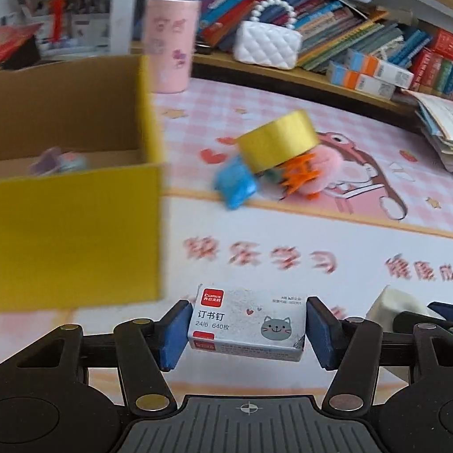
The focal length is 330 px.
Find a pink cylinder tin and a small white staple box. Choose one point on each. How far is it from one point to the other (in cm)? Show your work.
Pink cylinder tin: pixel (170, 45), depth: about 45.1 cm
Small white staple box: pixel (247, 328), depth: about 12.7 cm
Offset across the image: about 34.7 cm
Depth offset = 45.1 - 12.7 = 32.4 cm
Total distance = sqrt(offset across the image^2 + depth offset^2) = sqrt(34.7^2 + 32.4^2) = 47.5 cm
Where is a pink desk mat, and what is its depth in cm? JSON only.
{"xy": [382, 244], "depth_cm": 33.7}
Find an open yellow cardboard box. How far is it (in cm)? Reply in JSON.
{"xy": [28, 239], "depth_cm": 15.2}
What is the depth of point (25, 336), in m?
0.181
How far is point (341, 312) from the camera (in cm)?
26.0
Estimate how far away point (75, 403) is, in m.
0.055
